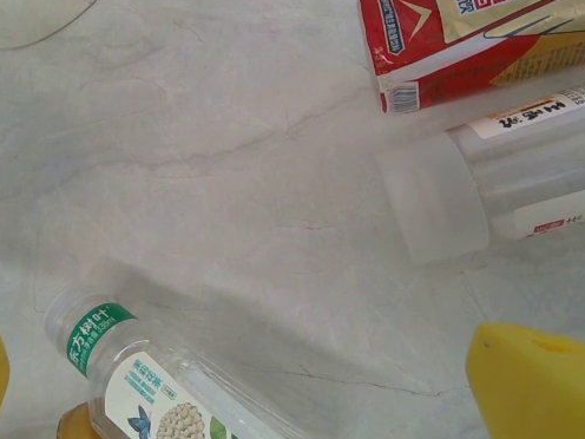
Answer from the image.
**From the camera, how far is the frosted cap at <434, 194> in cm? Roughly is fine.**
20 centimeters

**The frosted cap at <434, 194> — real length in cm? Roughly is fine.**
5 centimeters

